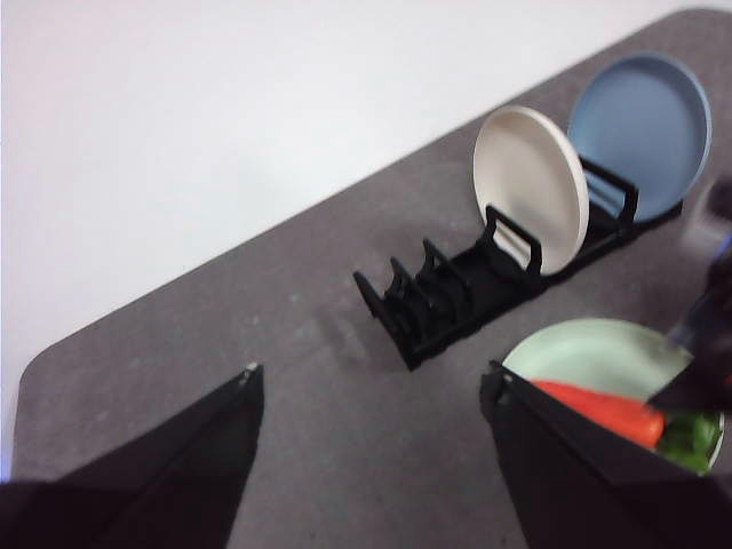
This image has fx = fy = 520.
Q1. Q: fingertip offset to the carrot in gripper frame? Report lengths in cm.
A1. Right: 21.7 cm, down: 20.0 cm, forward: 26.4 cm

